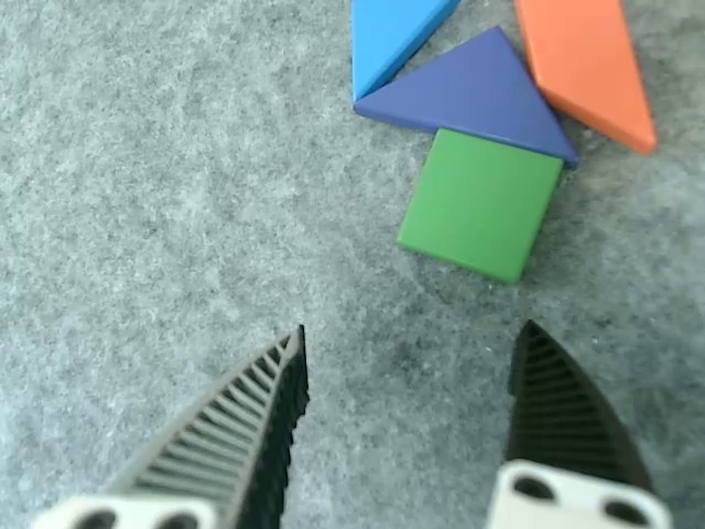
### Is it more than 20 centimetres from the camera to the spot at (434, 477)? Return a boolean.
False

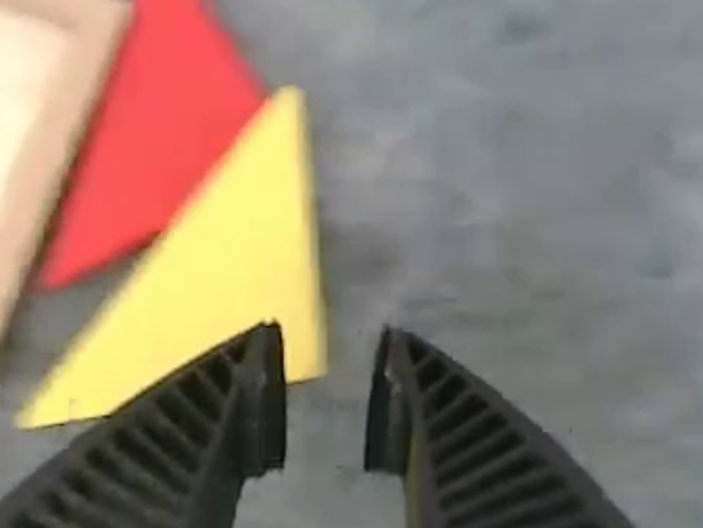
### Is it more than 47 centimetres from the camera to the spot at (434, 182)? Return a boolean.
False

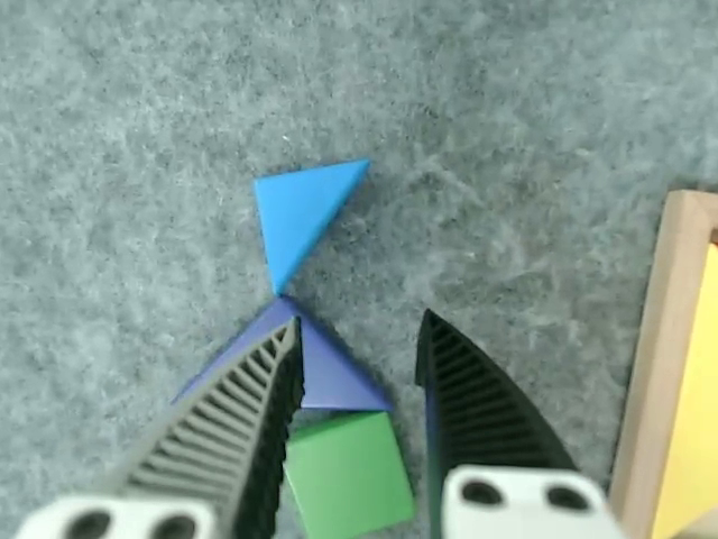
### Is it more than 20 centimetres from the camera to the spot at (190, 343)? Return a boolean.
False

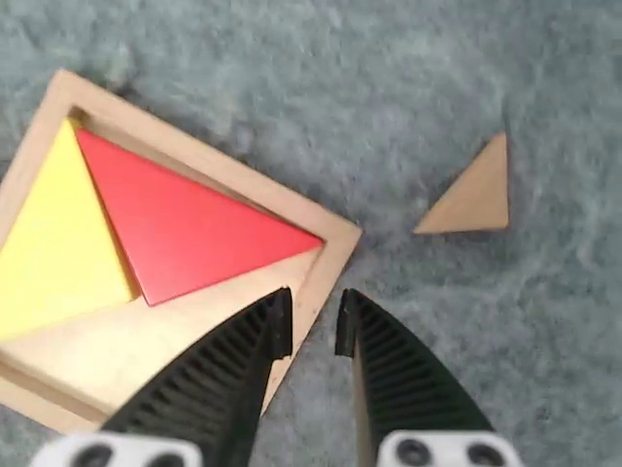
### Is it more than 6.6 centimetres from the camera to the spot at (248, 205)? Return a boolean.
True

